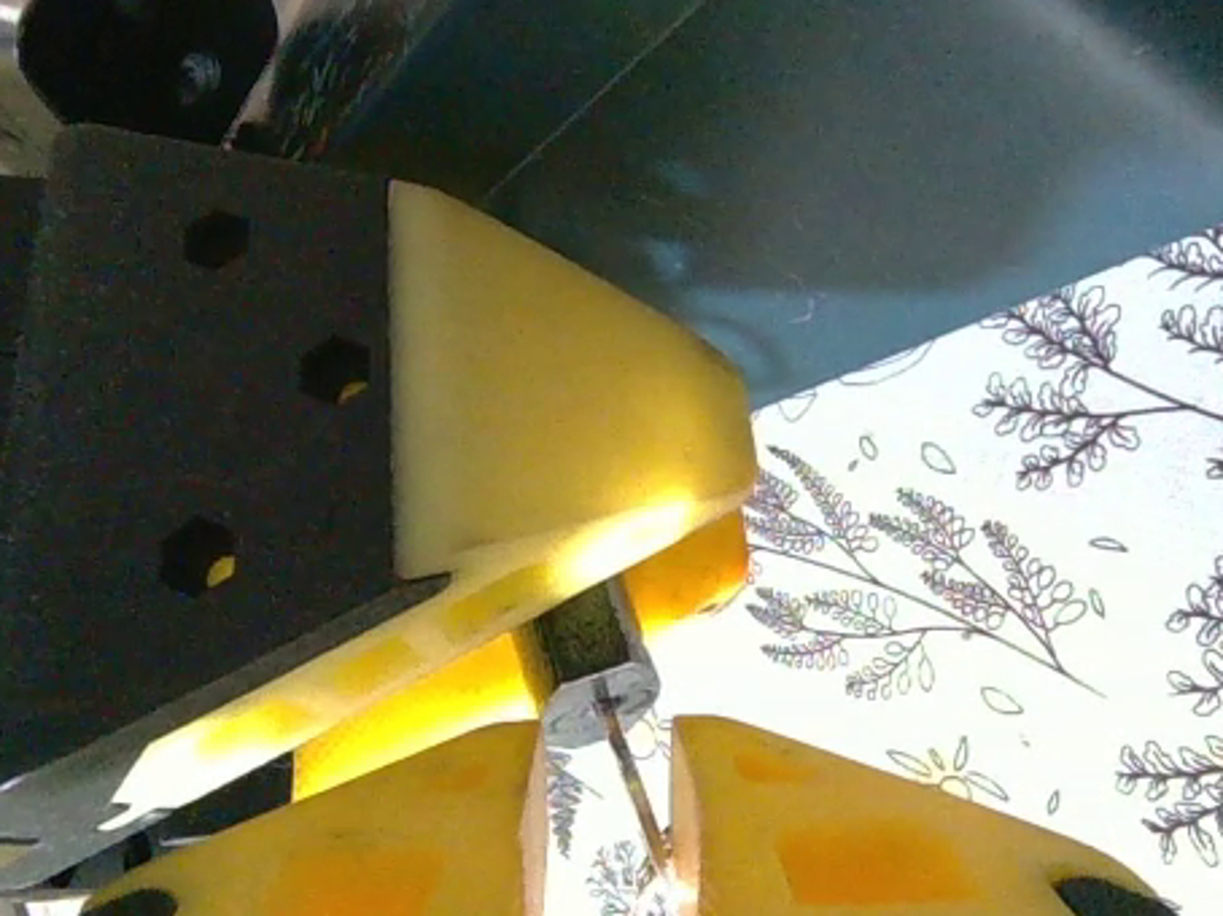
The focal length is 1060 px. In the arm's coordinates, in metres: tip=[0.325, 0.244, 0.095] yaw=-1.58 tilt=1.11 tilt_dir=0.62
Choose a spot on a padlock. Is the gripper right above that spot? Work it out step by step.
Padlock: at (593, 658)
Where the gripper would land: (1058, 763)
Gap right in the image ≈ -0.002 m
Gap up in the image ≈ 0.010 m
Image right, in the arm's axes = (cos(yaw), sin(yaw)) = (cos(-1.58), sin(-1.58)) = (-0.009, -1.000)
Image up, in the arm's axes = (-sin(yaw), cos(yaw)) = (1.000, -0.009)
Move = gap right × image right + gap up × image up = -0.002 × (-0.009, -1.000) + 0.010 × (1.000, -0.009) = (0.010, 0.002) m
Target = tip + move = (0.325, 0.244) + (0.010, 0.002) = (0.335, 0.246) m
Length of the move = √(0.010² + 0.002²) = 0.010 m
Lined up (within 0.02 m)? 0.010 < 0.02, so yes
